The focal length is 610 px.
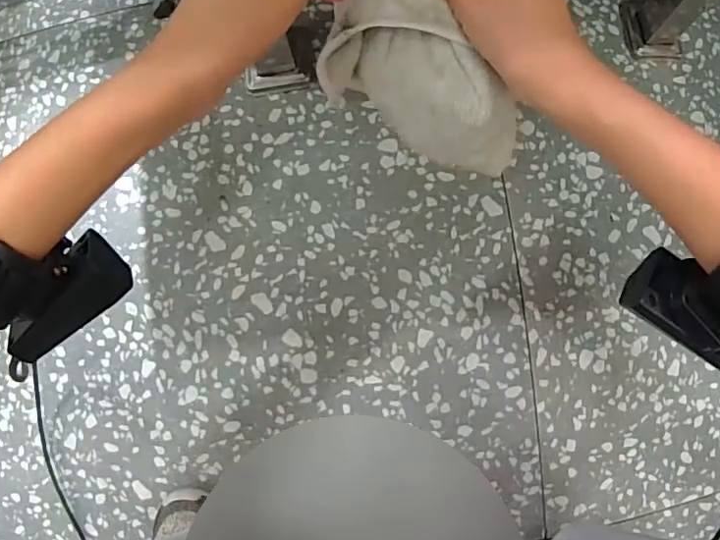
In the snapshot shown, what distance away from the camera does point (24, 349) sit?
259mm

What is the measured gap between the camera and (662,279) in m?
0.254

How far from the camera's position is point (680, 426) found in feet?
1.751

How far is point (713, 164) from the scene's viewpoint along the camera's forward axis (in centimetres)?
20.6

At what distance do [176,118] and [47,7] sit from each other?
53.2 centimetres

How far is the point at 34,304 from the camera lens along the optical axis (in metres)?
0.233

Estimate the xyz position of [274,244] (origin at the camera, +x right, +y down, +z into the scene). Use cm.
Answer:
(-7.9, -2.3, 55.7)

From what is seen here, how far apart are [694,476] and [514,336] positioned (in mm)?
254

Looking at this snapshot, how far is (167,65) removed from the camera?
0.682ft

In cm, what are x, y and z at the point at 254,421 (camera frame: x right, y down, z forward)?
(-9.7, 14.1, 54.4)

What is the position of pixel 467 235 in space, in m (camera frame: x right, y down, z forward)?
(0.099, -0.032, 0.556)

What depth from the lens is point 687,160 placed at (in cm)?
21.0

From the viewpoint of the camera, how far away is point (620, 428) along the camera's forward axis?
1.757ft

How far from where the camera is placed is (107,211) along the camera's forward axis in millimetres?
566
